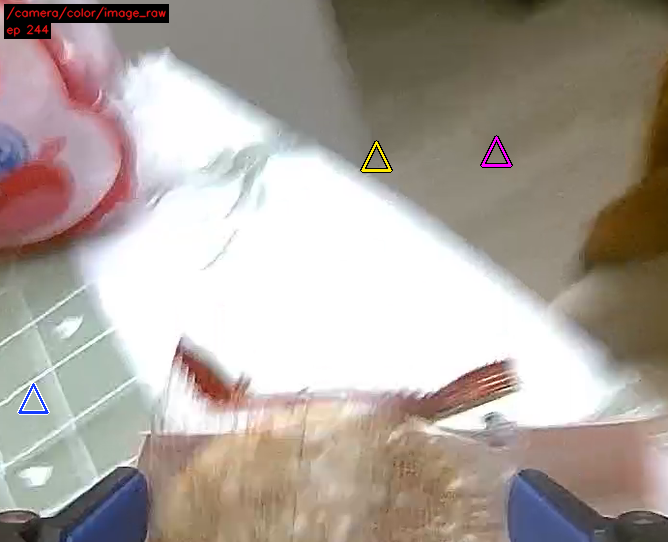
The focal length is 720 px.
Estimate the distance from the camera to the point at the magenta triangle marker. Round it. around 5 feet
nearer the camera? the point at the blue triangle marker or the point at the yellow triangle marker the point at the blue triangle marker
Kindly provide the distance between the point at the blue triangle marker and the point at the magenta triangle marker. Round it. around 5 feet
